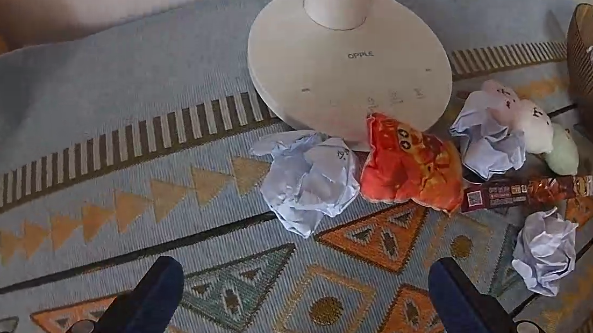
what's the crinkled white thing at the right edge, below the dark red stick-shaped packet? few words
a crumpled ball of paper
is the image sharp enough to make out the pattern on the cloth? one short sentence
Yes, it's a little soft but the pattern is clearly visible.
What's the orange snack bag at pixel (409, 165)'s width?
4 cm
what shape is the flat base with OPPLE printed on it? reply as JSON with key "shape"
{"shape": "round"}
